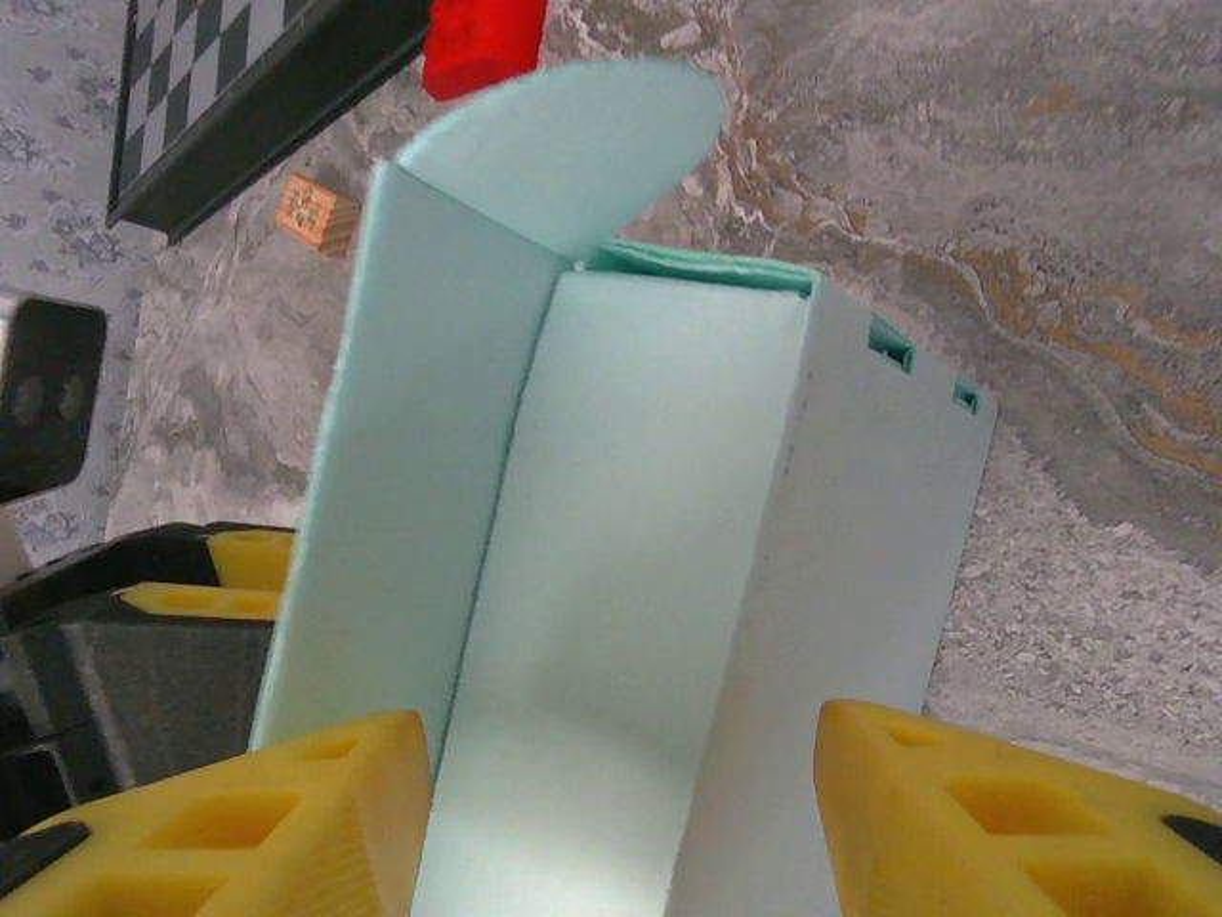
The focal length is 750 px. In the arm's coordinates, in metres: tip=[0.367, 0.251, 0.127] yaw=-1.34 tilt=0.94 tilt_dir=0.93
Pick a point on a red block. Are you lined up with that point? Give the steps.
Red block: pixel (482, 46)
Spot straight below the gripper: (639, 738)
Error right in the image ≈ -0.135 m
Error up in the image ≈ 0.237 m
Image right, in the arm's axes = (cos(yaw), sin(yaw)) = (cos(-1.34), sin(-1.34)) = (0.229, -0.973)
Image up, in the arm's axes = (-sin(yaw), cos(yaw)) = (0.973, 0.229)
Move = error right × image right + error up × image up = -0.135 × (0.229, -0.973) + 0.237 × (0.973, 0.229) = (0.200, 0.186) m
Goal = tip + move = (0.367, 0.251) + (0.200, 0.186) = (0.567, 0.437) m
Distance to move = √(0.200² + 0.186²) = 0.273 m
Lined up (within 0.02 m)? 0.273 ≥ 0.02, so no
